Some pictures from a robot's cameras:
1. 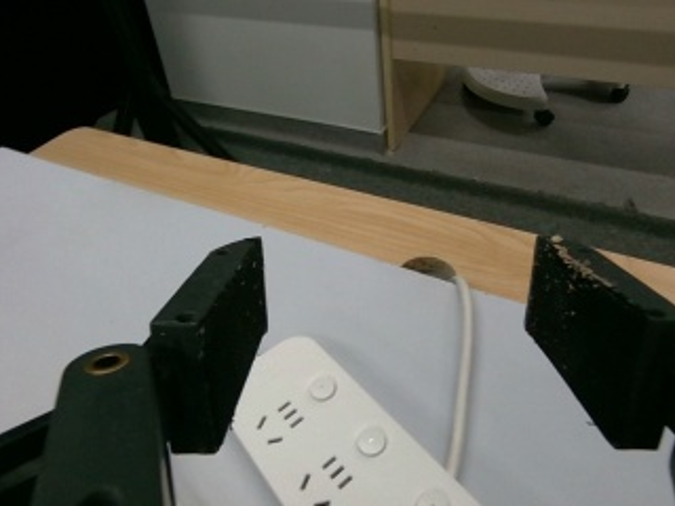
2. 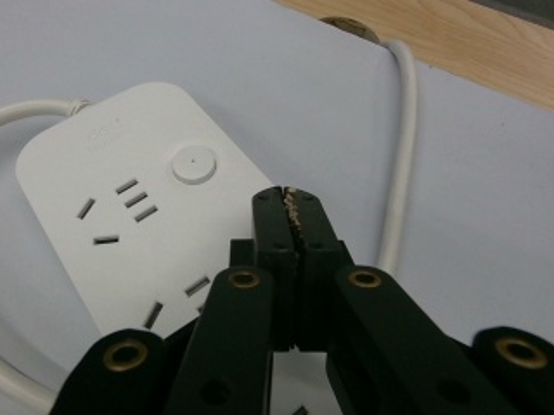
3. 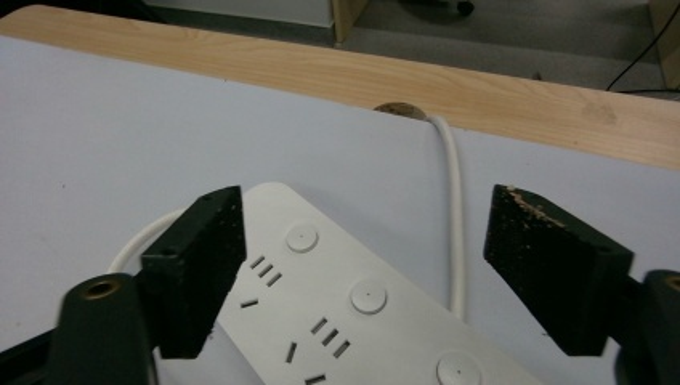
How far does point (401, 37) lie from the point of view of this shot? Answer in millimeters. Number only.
1495
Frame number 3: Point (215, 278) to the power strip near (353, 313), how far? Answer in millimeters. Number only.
74
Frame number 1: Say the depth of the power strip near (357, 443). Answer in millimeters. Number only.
228
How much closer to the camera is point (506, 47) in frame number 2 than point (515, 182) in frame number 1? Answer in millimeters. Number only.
1213
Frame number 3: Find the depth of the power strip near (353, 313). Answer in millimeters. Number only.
138
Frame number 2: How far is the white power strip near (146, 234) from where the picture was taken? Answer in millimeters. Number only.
111
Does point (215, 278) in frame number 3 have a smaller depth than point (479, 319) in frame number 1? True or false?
True.
